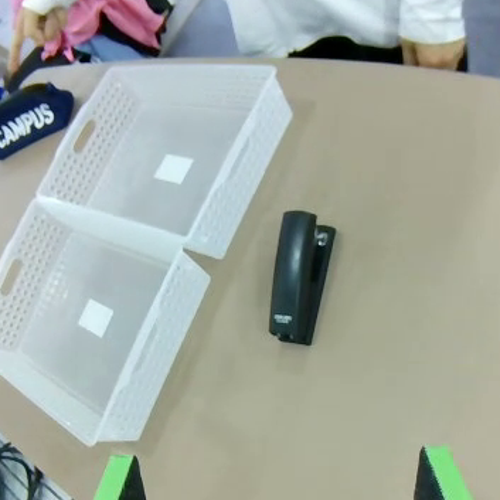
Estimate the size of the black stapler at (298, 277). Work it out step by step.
Real size ≈ 11.6 cm
Edges: (286, 342), (311, 214)
Size in the image = √((311 - 286)² + (342 - 214)²) = 130 px
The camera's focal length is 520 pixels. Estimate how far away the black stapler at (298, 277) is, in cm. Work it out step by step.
Depth = focal length × real size / size in the image = 520 × 11.6 / 130 = 46.4 cm
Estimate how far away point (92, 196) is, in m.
0.68
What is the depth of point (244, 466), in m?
0.47
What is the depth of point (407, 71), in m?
0.52
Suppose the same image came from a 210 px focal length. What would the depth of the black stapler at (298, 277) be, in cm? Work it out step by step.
Depth = focal length × real size / size in the image = 210 × 11.6 / 130 = 18.7 cm
